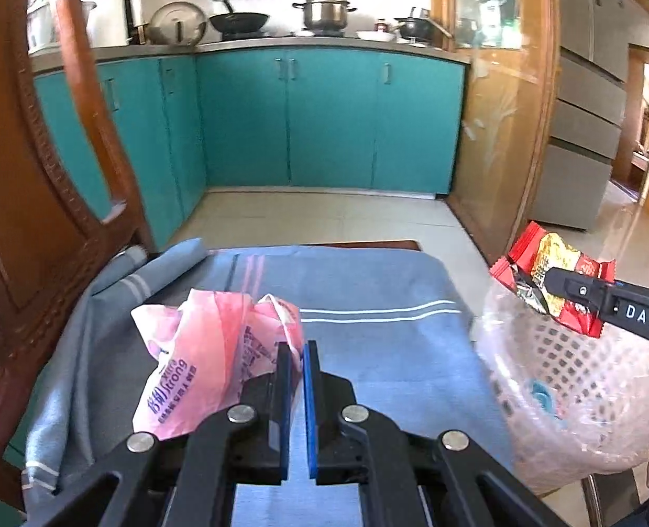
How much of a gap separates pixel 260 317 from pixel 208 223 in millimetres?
1342

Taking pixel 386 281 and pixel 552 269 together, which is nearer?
pixel 552 269

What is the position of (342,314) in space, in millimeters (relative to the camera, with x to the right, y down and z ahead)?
(19, 53, 338)

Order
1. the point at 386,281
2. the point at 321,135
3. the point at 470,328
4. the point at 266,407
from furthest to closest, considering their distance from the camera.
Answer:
the point at 321,135 → the point at 386,281 → the point at 470,328 → the point at 266,407

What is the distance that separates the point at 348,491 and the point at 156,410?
0.566ft

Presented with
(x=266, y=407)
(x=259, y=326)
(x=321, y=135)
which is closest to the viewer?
(x=266, y=407)

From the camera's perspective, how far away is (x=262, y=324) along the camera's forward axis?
0.377 feet

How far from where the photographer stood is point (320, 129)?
4.675 feet

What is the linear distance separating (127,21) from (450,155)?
5.053 feet

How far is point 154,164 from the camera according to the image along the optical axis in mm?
980

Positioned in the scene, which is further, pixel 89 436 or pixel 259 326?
pixel 89 436

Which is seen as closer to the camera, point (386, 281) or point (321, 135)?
point (386, 281)

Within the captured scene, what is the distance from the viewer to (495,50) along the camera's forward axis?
3.209ft

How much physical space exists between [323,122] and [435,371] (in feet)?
4.484

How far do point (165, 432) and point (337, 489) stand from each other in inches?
6.37

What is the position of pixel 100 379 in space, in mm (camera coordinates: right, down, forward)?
(-215, 113, 242)

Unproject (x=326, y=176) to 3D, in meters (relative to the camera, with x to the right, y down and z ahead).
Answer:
(0.012, -0.435, 1.572)

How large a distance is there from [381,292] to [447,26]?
5.869ft

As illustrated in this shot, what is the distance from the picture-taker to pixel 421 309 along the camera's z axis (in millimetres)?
335

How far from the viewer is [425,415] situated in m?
0.237

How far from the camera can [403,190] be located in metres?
1.620

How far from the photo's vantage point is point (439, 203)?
1.626m

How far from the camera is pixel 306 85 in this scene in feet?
4.264
